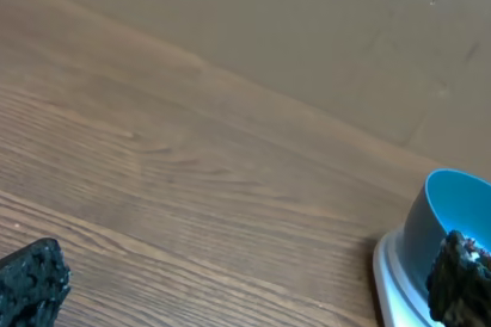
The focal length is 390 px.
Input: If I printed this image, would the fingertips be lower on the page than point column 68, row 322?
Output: no
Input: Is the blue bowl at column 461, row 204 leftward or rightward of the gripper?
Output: right
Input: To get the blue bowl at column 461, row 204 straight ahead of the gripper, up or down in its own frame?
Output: down
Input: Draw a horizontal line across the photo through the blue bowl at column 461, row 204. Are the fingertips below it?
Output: yes
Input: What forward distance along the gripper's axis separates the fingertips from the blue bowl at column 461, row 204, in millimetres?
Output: 247 millimetres
